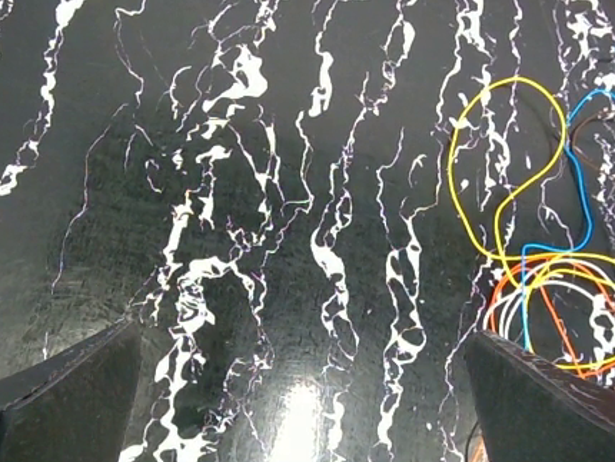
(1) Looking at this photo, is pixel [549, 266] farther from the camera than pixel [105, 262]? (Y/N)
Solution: Y
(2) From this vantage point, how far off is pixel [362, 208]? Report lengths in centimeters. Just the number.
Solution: 39.1
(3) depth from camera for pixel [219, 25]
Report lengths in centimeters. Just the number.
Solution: 40.3
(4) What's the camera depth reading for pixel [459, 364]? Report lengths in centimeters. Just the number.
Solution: 37.7
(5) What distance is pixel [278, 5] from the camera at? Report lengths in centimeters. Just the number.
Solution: 41.8
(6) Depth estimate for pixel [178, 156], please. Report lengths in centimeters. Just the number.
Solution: 37.1
